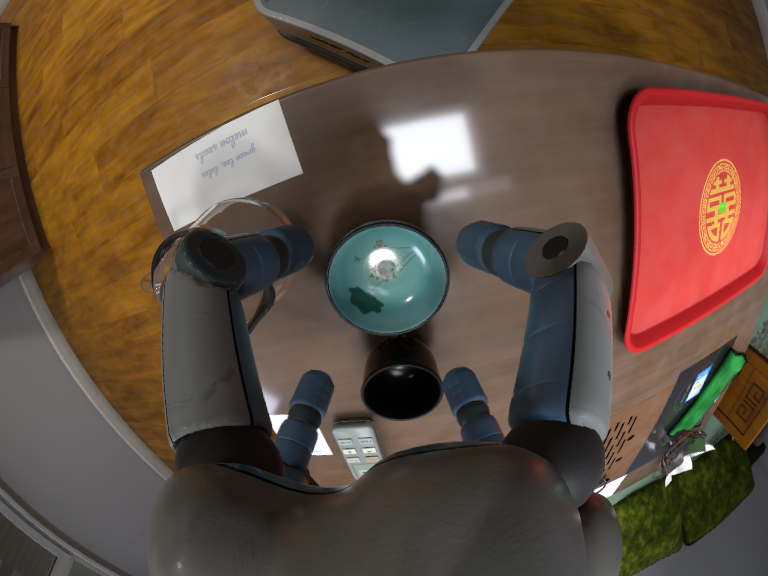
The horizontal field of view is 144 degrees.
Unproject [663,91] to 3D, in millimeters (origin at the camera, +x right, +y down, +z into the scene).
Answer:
(229, -161, 135)

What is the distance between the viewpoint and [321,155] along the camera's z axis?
19.1 cm

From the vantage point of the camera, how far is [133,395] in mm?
1205

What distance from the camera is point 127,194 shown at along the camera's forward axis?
757mm

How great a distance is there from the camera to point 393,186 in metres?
0.201

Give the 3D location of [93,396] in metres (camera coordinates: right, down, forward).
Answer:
(-1.768, 0.661, 1.164)

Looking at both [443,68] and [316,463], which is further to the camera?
[316,463]

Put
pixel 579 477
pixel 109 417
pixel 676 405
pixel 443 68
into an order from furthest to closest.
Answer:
pixel 109 417 > pixel 676 405 > pixel 443 68 > pixel 579 477

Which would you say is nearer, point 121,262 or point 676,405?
point 676,405

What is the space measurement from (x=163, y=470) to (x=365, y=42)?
2.573 meters

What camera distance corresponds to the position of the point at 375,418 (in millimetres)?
303

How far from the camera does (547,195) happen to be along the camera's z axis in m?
0.201

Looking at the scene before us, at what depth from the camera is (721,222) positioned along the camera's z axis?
0.195 metres

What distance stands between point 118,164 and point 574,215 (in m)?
1.239

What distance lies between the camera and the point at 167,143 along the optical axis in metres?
0.699

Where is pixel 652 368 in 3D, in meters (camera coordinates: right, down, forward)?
(0.365, 0.109, 0.290)

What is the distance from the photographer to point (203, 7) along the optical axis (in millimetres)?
510

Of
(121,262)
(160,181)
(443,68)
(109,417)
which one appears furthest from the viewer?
(109,417)

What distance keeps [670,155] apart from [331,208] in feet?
1.020

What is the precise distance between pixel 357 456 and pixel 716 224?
0.509m

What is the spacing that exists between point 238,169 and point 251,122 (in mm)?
36

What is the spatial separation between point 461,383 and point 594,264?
0.112 metres

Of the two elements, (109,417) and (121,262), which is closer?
(121,262)
